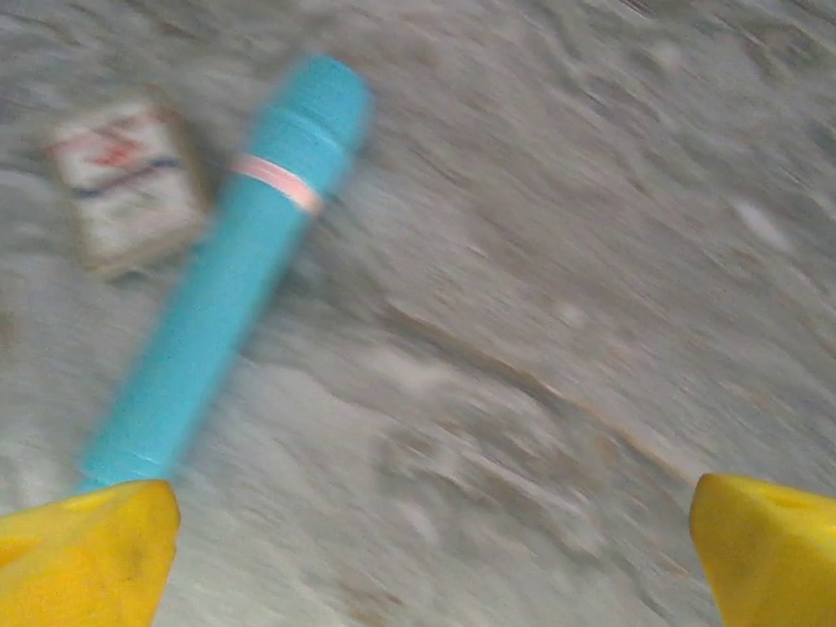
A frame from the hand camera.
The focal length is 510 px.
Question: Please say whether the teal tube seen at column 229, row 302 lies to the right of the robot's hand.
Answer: nope

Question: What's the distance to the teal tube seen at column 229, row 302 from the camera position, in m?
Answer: 0.211

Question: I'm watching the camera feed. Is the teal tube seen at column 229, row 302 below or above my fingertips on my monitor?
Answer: above

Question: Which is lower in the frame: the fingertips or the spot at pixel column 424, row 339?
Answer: the fingertips

